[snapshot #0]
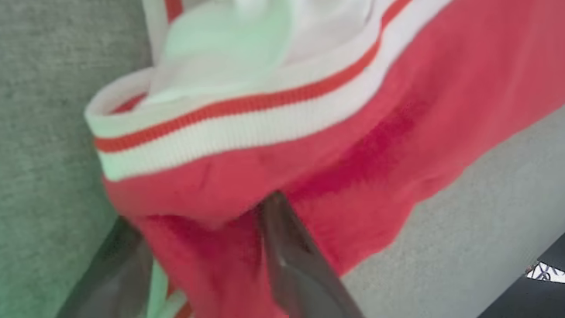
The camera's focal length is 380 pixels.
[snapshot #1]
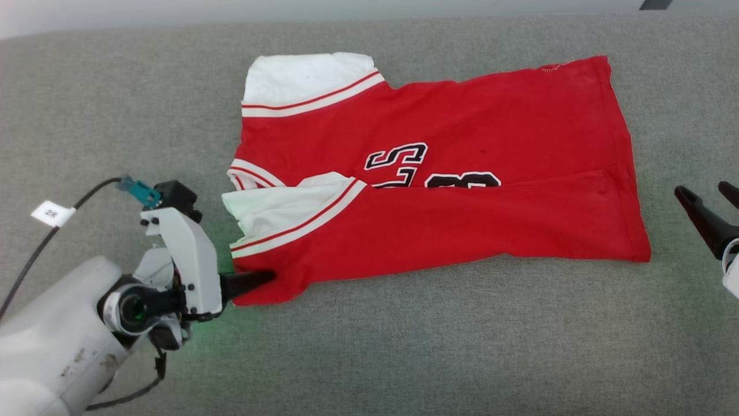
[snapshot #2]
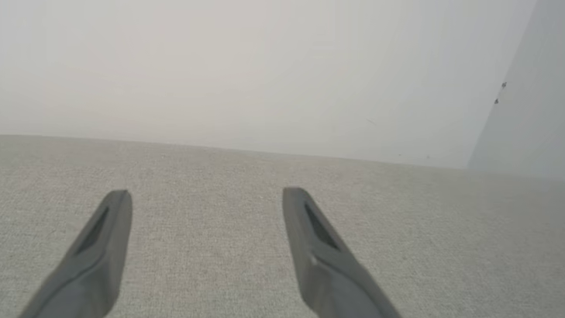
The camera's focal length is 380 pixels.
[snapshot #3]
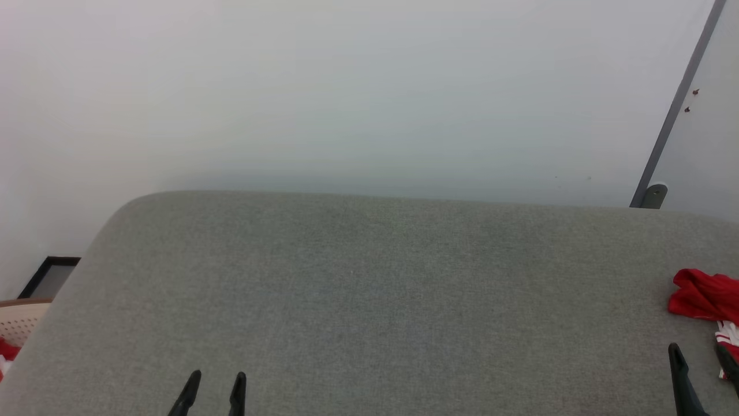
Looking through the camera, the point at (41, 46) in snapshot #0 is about 6.3 cm away.
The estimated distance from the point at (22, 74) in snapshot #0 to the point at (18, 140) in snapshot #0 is 1.2 cm.
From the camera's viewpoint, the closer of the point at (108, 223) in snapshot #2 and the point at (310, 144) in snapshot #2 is the point at (108, 223) in snapshot #2.
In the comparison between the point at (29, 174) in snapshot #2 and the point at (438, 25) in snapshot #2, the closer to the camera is the point at (29, 174) in snapshot #2.
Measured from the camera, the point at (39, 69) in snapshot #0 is 6.3 cm away.
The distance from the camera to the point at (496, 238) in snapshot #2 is 44.5 cm.
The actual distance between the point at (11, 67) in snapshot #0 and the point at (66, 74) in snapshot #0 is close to 1.0 cm.
